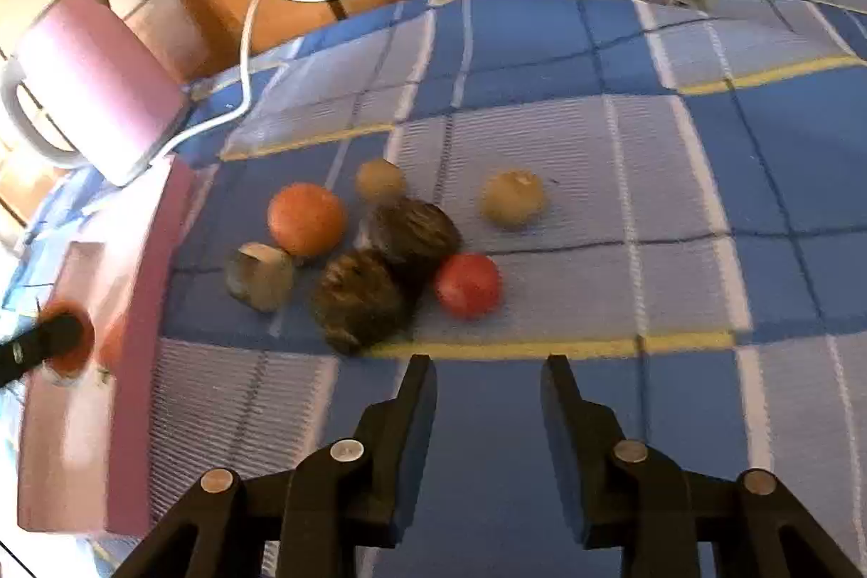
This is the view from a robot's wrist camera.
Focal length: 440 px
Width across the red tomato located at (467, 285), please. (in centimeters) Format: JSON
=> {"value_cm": 2.7}
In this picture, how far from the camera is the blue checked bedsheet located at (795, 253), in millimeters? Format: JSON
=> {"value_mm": 154}
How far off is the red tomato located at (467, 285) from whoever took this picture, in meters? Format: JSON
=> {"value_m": 0.166}
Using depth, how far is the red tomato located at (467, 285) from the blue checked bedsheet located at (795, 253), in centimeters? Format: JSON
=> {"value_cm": 14.1}
